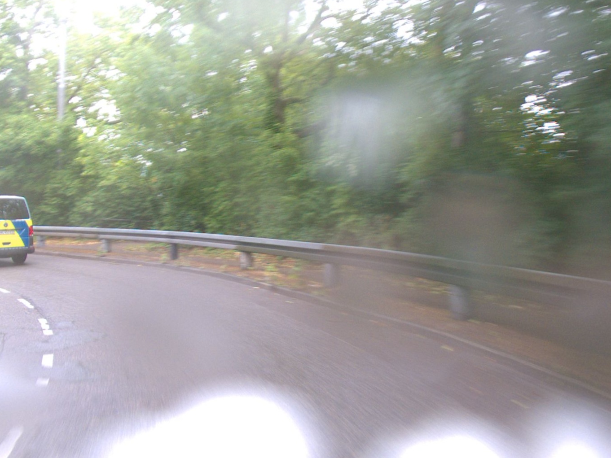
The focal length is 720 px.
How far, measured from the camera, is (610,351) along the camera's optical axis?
687cm

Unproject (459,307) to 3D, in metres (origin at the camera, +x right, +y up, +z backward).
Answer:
(1.91, -0.93, -9.02)

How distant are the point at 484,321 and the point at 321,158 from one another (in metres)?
9.17

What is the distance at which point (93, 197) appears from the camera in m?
28.4

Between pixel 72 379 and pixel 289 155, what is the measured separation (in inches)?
467

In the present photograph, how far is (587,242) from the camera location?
9.85 metres

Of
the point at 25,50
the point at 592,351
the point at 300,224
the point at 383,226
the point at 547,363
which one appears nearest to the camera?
the point at 547,363

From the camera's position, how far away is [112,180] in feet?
83.1

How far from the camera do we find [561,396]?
19.2 feet

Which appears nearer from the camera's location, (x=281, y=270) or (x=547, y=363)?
(x=547, y=363)

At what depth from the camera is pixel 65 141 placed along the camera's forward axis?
28.7m

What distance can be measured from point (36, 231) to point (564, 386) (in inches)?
692

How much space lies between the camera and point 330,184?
17311 mm

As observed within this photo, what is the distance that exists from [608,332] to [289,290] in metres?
5.89

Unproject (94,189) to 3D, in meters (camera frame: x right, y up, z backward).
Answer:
(-8.45, 1.53, -28.99)

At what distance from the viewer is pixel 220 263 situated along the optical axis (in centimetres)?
1831

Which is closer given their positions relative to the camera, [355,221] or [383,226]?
[383,226]

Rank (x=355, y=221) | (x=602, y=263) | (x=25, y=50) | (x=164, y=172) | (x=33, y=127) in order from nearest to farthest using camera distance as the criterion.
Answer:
(x=602, y=263) < (x=355, y=221) < (x=164, y=172) < (x=33, y=127) < (x=25, y=50)

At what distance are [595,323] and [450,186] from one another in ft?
15.8

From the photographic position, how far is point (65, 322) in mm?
10298

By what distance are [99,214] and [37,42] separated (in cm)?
1141

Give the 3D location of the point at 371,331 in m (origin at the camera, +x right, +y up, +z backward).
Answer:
(0.81, -1.20, -8.95)

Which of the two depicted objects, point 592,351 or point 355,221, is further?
point 355,221
